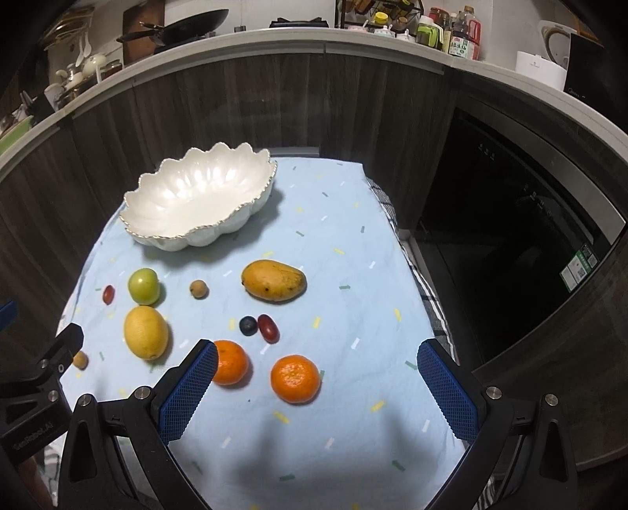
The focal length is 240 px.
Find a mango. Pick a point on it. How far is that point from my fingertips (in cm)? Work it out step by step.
Where the fingertips would meet: pixel (319, 336), depth ≈ 12.9 cm
Mango: pixel (273, 281), depth ≈ 26.5 cm
Forward = object depth − fingertip depth = 26.5 − 12.9 = 13.6 cm
Right of the fingertips ≈ -4.9 cm
Down from the fingertips ≈ -2.4 cm
Total distance = √(forward² + right² + down²) = √(13.6² + (-4.9)² + (-2.4)²) = 14.7 cm
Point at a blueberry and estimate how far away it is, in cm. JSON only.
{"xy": [248, 325], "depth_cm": 25.0}
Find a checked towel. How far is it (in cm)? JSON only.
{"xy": [427, 290], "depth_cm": 30.2}
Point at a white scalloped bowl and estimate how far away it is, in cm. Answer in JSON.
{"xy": [198, 202], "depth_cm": 40.6}
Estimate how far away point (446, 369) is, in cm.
7.8
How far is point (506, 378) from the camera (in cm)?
39.9
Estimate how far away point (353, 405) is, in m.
0.20
